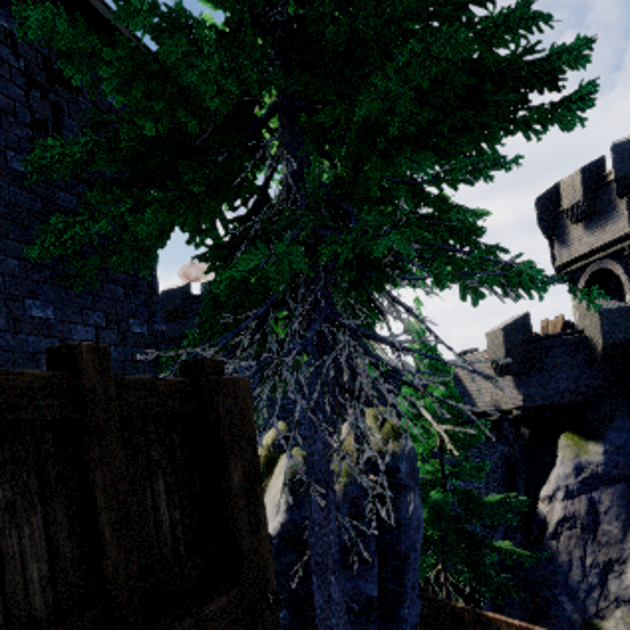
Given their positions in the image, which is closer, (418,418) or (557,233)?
(418,418)

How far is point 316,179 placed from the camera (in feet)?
19.6

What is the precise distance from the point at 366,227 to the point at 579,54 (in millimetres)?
2236

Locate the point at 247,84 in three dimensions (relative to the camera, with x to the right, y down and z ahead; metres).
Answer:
(-0.58, -1.96, 6.08)

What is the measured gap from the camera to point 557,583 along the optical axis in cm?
1904

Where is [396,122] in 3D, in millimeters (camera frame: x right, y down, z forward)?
(631, -1401, 5107)

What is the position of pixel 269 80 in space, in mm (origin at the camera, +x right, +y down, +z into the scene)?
(-394, -2044, 6212)

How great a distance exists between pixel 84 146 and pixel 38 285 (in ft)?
5.11

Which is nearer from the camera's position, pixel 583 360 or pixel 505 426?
pixel 583 360

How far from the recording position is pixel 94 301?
7766 millimetres

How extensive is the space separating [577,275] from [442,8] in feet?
81.1

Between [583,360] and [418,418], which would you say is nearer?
[418,418]

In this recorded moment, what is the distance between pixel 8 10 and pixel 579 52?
19.3 feet

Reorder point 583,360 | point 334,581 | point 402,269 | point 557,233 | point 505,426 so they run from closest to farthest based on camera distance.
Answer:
point 402,269 → point 334,581 → point 583,360 → point 505,426 → point 557,233

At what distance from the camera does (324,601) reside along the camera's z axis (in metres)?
5.27

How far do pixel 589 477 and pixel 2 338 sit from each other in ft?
62.2

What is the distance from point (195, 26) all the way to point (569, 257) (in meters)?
25.4

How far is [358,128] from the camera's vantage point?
559cm

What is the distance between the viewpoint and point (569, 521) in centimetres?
1975

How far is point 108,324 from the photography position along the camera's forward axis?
7.92 metres

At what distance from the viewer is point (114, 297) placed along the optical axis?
26.8ft

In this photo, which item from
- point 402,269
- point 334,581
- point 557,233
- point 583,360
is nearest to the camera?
point 402,269

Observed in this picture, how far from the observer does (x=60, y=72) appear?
8.15 m
